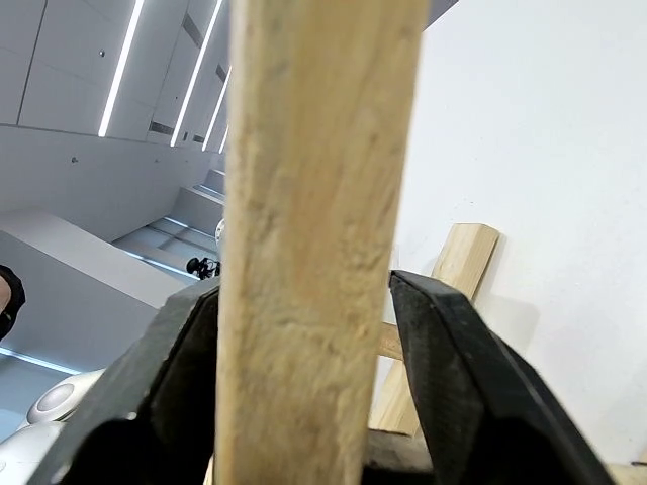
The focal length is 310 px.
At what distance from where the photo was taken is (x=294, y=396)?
0.196 feet

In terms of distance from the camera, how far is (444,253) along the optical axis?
0.24 meters

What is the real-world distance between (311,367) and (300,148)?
3.9 cm

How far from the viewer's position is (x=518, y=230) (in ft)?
0.73

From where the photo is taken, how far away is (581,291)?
0.553ft

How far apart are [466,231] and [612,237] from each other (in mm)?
81

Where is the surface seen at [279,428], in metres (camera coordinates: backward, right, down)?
(-0.059, -0.008, 0.032)

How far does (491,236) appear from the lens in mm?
223

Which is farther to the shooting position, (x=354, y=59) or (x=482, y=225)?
(x=482, y=225)

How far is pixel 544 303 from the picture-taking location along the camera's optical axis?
18.5cm

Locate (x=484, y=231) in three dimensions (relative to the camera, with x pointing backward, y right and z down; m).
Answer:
(-0.221, 0.119, -0.022)

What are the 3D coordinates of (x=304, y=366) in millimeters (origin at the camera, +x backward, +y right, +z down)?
(-58, -3, 20)

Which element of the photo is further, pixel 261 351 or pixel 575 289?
pixel 575 289

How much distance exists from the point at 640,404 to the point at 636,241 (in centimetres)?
7.8

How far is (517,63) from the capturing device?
0.30m

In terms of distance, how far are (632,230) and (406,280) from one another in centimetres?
15.3

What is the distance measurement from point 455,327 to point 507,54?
0.39m

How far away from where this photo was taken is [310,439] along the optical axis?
0.204 ft

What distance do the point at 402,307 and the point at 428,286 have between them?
1.2 centimetres

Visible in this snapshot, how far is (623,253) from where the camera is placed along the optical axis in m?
0.16

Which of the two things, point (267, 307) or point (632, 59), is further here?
point (632, 59)
